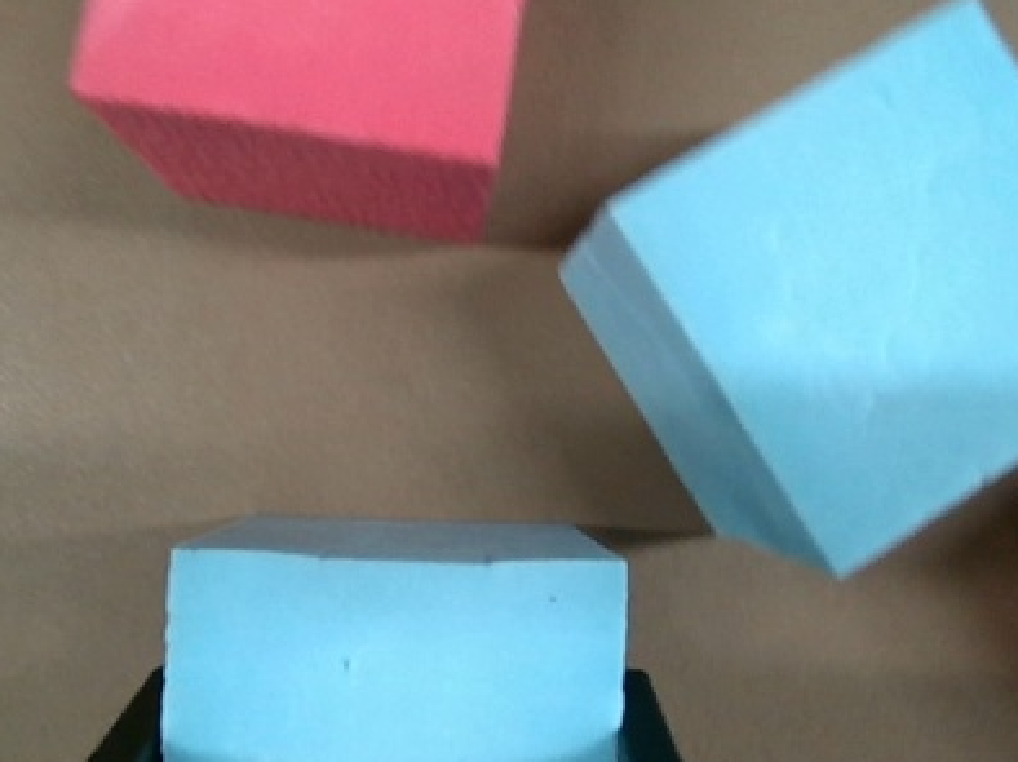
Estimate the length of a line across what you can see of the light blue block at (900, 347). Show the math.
Real size ≈ 5.7 cm
Edge pixels: (754, 119), (986, 480)
Apparent size = sqrt((986 - 754)^2 + (480 - 119)^2) = 429 px
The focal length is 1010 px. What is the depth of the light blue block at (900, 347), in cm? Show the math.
Distance = focal length * real size / apparent size = 1010 * 5.7 / 429 = 13.4 cm
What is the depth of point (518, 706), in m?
0.132
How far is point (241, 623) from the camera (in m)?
0.133
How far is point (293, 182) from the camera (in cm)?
16.5
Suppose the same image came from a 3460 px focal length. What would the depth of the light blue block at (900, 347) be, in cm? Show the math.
Distance = focal length * real size / apparent size = 3460 * 5.7 / 429 = 46.0 cm
